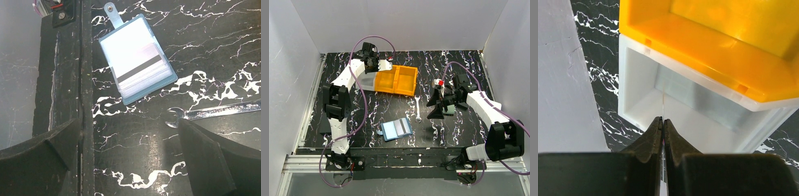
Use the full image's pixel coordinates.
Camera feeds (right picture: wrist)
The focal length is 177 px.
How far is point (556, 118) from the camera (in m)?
0.362
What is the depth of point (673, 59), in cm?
15.3
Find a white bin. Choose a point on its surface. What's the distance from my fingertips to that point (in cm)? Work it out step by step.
Where the fingertips would meet: pixel (662, 120), depth ≈ 14.9 cm
White bin: pixel (679, 110), depth ≈ 26.3 cm
Forward = object depth - fingertip depth = 26.3 - 14.9 = 11.4 cm
Right of the fingertips ≈ 2.3 cm
Down from the fingertips ≈ -0.2 cm
Total distance = sqrt(forward^2 + right^2 + down^2) = sqrt(11.4^2 + 2.3^2 + (-0.2)^2) = 11.6 cm
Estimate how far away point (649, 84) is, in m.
0.259
